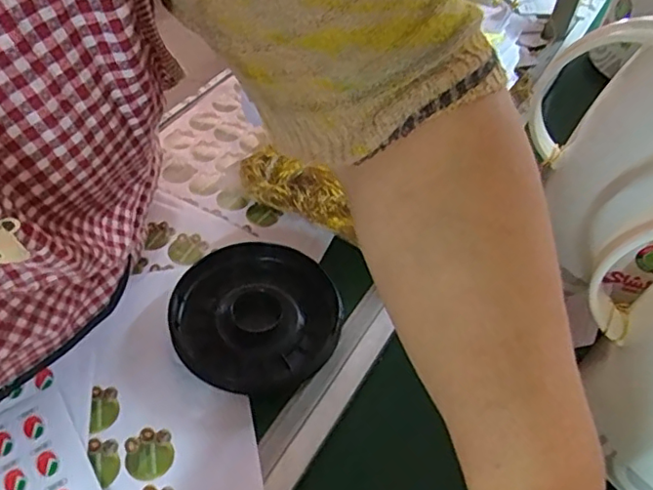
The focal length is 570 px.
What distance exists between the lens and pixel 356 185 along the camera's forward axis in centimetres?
29.0

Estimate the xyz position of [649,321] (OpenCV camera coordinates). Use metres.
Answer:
(0.272, 0.065, 0.483)

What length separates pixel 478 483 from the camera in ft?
0.76

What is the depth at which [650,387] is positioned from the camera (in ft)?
1.27

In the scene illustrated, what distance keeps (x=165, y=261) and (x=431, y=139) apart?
1.142 feet

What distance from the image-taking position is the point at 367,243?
294 millimetres

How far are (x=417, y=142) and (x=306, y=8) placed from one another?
3.00 inches

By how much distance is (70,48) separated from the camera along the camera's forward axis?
0.24 meters

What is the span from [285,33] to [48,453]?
34.4 cm

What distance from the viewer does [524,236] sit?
9.93 inches

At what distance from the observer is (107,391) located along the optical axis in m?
0.45

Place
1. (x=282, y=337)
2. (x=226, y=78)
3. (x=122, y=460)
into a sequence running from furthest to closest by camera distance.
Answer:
(x=226, y=78), (x=282, y=337), (x=122, y=460)

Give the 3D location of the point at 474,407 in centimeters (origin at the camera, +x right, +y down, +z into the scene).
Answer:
(5.9, 6.5, 22.9)

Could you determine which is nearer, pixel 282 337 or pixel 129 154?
pixel 129 154

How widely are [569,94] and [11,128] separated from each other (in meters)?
0.81

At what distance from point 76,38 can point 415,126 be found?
0.493 feet

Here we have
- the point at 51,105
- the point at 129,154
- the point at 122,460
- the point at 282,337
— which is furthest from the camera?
the point at 282,337

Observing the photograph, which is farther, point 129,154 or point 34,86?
point 129,154

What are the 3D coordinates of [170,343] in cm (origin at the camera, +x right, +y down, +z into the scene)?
(-13.0, 8.2, 47.7)

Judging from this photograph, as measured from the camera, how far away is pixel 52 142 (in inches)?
10.23

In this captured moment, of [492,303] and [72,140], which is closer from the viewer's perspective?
[492,303]

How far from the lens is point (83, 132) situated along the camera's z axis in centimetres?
27.1

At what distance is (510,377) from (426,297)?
5.0 cm
